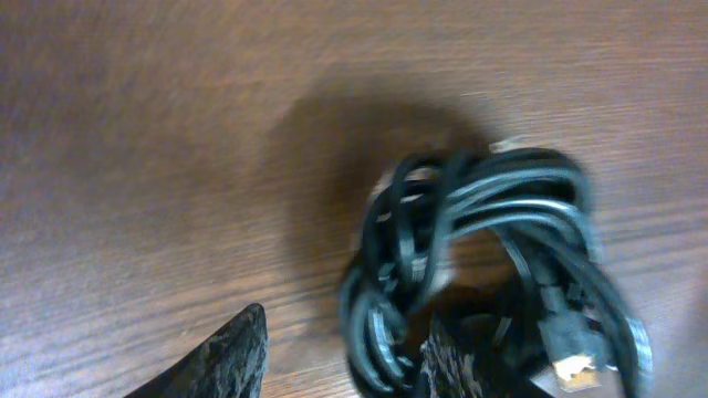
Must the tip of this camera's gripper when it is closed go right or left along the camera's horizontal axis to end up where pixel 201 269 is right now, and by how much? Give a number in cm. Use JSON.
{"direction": "left", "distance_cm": 5.1}

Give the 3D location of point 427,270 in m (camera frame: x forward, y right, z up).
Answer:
(0.111, 0.022, -0.022)

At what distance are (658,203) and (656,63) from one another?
0.068 meters

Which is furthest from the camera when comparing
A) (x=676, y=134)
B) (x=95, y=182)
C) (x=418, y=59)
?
(x=676, y=134)

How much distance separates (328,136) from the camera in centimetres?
12.7

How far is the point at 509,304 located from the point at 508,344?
0.053 feet

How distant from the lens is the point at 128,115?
10.9 cm

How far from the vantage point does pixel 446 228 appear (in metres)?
0.109

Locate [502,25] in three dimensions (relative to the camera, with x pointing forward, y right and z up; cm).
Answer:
(13.9, 5.8, 6.8)

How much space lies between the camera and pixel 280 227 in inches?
5.03

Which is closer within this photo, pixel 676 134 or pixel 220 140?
pixel 220 140

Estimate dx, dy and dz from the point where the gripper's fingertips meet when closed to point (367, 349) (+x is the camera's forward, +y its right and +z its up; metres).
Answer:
(0.032, 0.006, -0.020)

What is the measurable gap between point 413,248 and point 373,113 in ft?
0.170

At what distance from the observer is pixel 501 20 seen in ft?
0.454

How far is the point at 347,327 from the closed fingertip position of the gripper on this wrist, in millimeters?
32

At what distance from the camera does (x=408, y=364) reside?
0.137m

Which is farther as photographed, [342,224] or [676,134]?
[676,134]

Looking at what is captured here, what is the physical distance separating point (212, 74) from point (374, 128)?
0.057 meters

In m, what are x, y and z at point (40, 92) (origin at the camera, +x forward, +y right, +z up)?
(0.102, -0.090, 0.031)

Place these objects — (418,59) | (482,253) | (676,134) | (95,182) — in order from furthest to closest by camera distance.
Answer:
(676,134) > (482,253) > (418,59) > (95,182)

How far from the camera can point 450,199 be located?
0.353 feet

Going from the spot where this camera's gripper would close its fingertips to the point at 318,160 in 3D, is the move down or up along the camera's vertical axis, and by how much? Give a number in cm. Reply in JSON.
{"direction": "up", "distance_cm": 4.7}

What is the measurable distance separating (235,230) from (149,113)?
0.046 metres

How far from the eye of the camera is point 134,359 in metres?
0.121

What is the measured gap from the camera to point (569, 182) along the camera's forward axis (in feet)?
0.385
